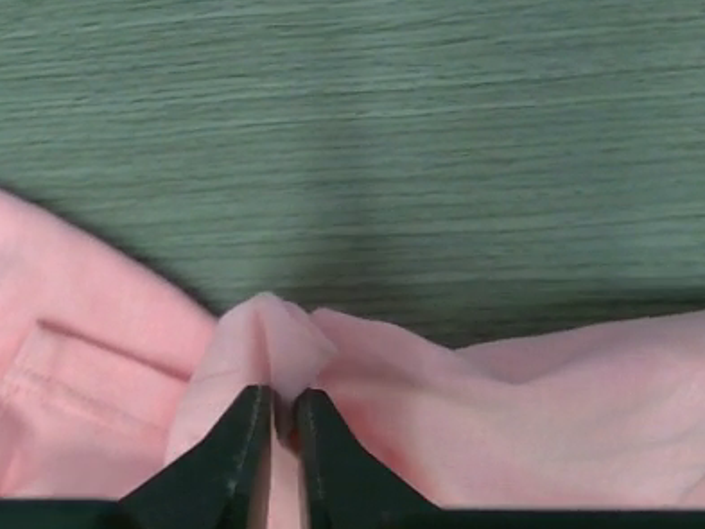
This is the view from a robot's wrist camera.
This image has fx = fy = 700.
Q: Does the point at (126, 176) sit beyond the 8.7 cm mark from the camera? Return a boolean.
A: true
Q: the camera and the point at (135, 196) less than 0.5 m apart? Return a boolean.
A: true
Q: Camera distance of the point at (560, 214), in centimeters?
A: 19.1
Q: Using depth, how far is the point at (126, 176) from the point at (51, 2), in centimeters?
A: 5.5
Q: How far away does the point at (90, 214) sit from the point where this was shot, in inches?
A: 8.1
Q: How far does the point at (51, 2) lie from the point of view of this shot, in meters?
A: 0.203
